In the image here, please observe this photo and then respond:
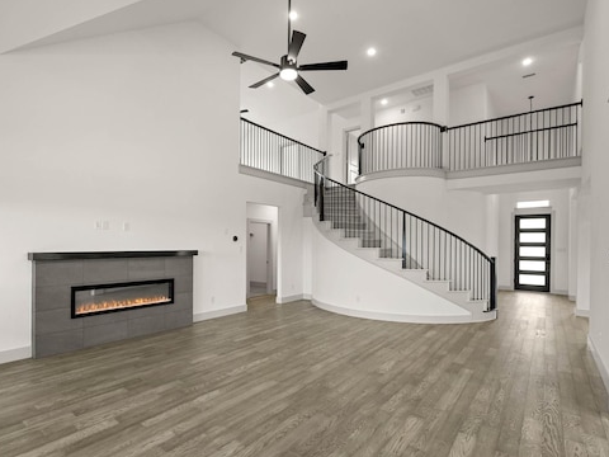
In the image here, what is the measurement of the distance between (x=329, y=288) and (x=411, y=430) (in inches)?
179

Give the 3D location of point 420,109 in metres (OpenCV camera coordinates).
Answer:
(3.58, -3.66, 10.71)

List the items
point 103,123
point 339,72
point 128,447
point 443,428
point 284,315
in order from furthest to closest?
point 339,72 > point 284,315 > point 103,123 > point 443,428 > point 128,447

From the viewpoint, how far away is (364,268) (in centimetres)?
644

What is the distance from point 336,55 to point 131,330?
707 centimetres

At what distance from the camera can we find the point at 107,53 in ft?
15.8

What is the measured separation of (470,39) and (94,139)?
24.7ft

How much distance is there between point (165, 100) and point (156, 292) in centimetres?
321

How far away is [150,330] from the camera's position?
502 cm

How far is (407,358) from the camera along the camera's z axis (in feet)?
13.4

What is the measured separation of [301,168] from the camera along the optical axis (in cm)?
1020

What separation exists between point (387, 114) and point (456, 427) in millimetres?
10472

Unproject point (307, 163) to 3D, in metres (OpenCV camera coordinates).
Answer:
(0.07, -1.97, 10.25)

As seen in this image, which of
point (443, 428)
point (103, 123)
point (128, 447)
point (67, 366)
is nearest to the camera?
point (128, 447)

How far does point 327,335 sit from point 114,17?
5268mm

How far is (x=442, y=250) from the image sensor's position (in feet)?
25.2

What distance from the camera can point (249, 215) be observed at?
9439mm

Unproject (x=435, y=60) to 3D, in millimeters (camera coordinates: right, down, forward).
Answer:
(3047, -3911, 8143)

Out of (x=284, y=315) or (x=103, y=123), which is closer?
(x=103, y=123)

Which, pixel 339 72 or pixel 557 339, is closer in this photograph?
pixel 557 339

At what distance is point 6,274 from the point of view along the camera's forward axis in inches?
147

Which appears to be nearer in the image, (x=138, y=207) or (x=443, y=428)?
(x=443, y=428)

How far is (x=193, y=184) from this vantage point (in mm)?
5934
